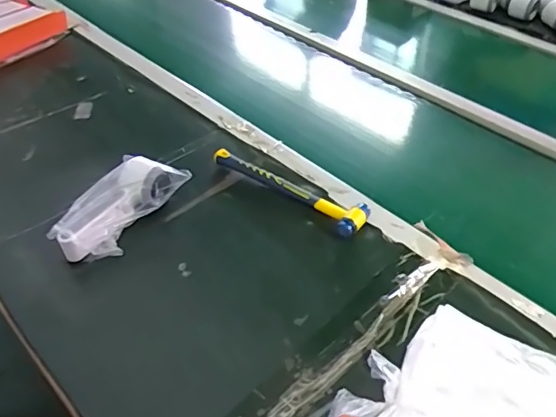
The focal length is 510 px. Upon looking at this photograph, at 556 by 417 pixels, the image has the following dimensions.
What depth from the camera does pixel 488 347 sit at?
476 mm

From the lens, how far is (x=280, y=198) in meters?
0.71

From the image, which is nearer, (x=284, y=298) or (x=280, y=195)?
(x=284, y=298)

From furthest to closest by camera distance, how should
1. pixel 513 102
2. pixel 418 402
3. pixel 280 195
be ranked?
pixel 513 102, pixel 280 195, pixel 418 402

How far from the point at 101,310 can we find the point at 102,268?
6.5 centimetres

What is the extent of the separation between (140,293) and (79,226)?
0.11 m

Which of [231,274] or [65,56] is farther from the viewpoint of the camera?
[65,56]

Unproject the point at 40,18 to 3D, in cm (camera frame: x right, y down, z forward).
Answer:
(-46.8, -37.5, 101.5)

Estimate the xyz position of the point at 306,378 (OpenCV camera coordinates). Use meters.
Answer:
(0.030, 0.173, 0.527)

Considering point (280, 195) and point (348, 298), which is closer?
point (348, 298)

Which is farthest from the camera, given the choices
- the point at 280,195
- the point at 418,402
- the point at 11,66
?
the point at 11,66

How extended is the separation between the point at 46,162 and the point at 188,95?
0.26 meters

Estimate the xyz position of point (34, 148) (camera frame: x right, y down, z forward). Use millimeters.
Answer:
(-381, -94, 814)

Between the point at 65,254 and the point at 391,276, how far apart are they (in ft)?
1.28

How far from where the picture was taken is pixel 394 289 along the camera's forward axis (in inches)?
23.81

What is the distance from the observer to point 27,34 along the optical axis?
1011 millimetres

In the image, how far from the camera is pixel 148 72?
0.95 meters

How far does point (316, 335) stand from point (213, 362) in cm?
11.4

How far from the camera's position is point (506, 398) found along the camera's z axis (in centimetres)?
44.3

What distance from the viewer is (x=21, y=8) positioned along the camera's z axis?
1051mm

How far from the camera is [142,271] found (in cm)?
62.7

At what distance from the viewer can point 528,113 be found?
191.7 centimetres

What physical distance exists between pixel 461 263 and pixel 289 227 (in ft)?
0.73
